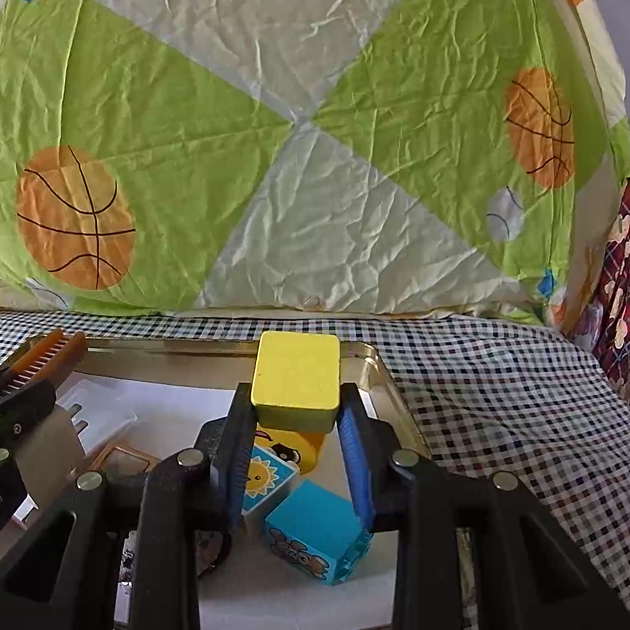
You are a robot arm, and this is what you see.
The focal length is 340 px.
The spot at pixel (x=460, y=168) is 0.187 metres above the bed.
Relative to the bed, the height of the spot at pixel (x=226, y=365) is 0.026 metres.
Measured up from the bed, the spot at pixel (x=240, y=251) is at 0.085 metres.
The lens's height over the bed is 0.169 metres.
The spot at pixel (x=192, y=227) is 0.110 metres above the bed.
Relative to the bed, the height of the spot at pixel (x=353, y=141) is 0.198 metres.
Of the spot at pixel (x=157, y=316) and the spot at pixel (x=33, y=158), the spot at pixel (x=33, y=158) is higher.
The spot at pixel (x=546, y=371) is 0.000 metres above the bed.
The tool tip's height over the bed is 0.084 metres.
